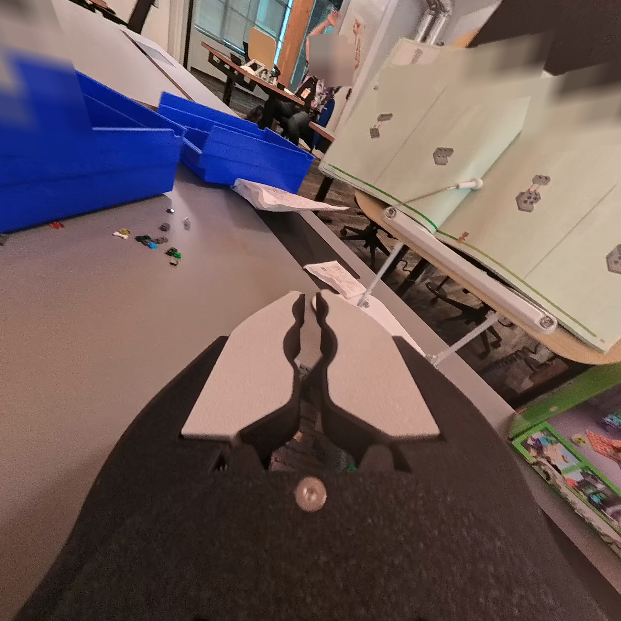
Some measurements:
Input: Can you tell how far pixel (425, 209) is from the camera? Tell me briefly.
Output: Maybe 286mm.
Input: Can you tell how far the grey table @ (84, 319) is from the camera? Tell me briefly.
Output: Maybe 239mm.
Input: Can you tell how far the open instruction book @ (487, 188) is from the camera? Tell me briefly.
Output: Maybe 273mm.
